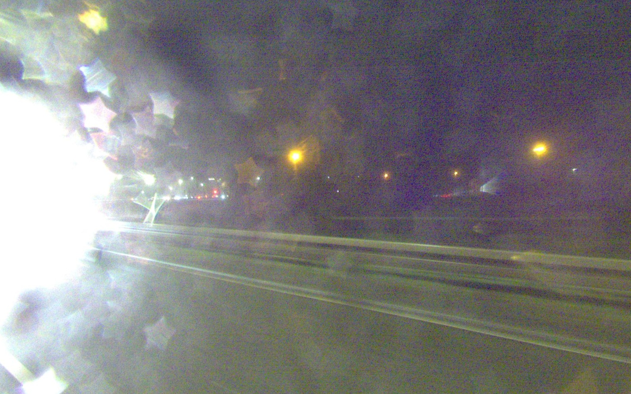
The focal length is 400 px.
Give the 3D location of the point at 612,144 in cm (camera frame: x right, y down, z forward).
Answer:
(544, -95, 789)

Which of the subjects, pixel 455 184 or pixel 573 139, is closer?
pixel 573 139

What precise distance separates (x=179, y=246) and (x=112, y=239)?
3.33 metres

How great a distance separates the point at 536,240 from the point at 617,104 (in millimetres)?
2701

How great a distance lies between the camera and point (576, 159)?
27.2 feet

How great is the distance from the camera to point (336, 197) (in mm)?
10590

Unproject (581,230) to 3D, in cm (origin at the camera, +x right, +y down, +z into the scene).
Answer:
(562, 69, 908)

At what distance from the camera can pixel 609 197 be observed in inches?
302

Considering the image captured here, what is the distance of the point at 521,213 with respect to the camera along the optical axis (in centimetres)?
844

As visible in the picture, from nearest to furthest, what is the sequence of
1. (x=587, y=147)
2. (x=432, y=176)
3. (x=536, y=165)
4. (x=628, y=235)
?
(x=628, y=235), (x=587, y=147), (x=536, y=165), (x=432, y=176)

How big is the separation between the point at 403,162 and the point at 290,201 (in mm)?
3386

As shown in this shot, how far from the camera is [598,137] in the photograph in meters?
7.61

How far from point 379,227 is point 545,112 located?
13.4ft

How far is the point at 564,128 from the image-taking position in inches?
316

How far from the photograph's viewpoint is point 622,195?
759 cm

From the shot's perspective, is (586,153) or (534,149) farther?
(534,149)

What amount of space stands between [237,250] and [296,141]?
3839 millimetres

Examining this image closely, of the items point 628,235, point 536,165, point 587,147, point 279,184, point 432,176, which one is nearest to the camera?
point 628,235

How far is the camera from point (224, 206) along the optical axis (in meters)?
12.8

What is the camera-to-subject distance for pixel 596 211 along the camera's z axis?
751 centimetres

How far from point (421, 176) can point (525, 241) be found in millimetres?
3627

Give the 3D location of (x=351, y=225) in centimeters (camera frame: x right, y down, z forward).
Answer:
(92, 73, 1073)
